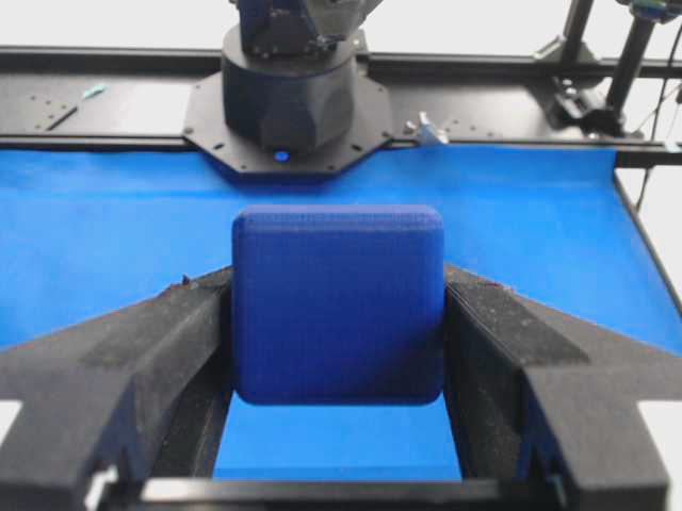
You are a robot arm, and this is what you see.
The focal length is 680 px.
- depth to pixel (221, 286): 14 cm
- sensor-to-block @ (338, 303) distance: 13 cm
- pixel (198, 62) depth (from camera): 75 cm
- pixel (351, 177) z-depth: 62 cm
